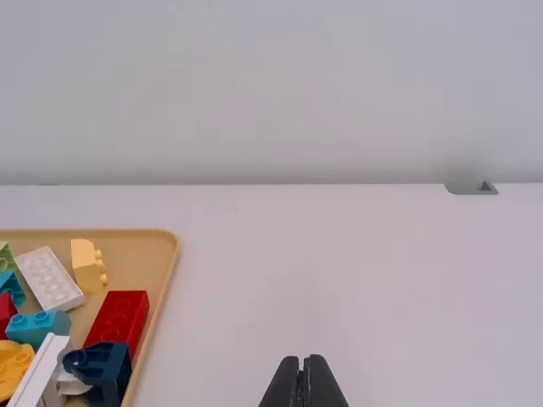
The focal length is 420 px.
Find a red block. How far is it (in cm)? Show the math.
Position in the image: (120, 322)
Opposite edges: (98, 313), (142, 327)
Apparent span = √((142 − 98)² + (327 − 313)²) = 46 px
Actual span ≈ 3.6 cm
Distance from the camera = focal length × actual span / apparent span = 420 × 3.6 / 46 = 32.9 cm
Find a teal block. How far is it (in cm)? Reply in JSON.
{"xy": [28, 327], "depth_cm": 30.7}
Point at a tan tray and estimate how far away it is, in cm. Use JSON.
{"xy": [139, 255], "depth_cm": 42.5}
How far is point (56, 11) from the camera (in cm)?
47.0
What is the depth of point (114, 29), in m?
0.48
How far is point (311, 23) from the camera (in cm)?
48.5
